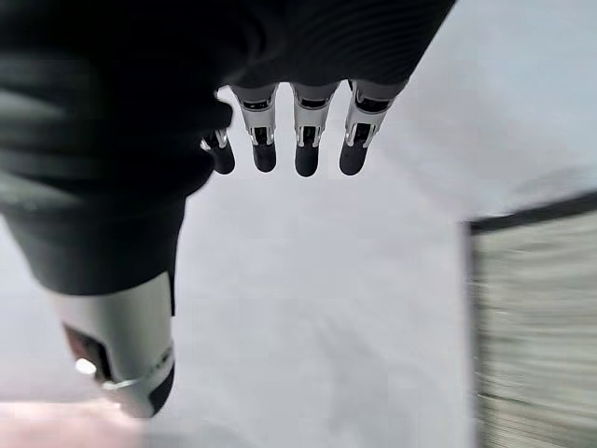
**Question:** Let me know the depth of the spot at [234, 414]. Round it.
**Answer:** 36 centimeters

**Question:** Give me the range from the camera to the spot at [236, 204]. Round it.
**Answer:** 43 centimeters

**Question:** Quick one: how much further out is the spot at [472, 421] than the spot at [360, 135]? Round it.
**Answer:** 44 centimeters

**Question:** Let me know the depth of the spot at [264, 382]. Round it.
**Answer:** 39 centimeters

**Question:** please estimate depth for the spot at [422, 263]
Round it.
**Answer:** 62 centimeters

